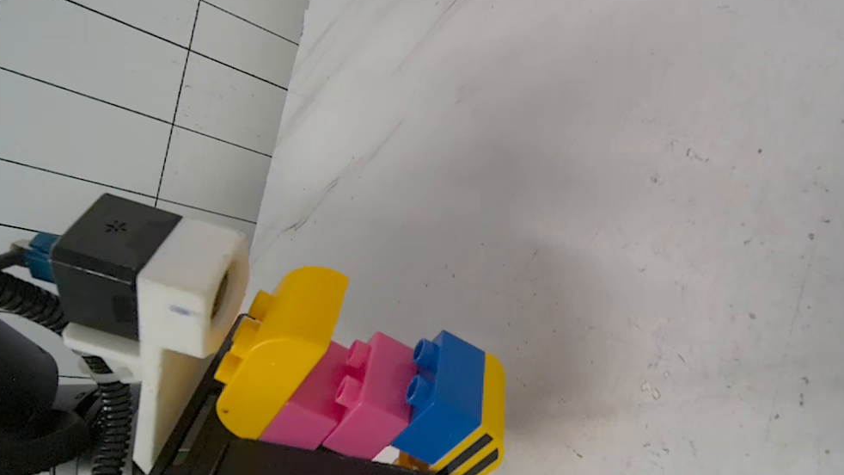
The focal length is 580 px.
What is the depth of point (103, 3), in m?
0.610
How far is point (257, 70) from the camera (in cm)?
70.1
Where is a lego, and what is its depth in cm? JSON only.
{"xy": [283, 335], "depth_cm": 18.9}
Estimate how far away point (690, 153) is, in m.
0.220
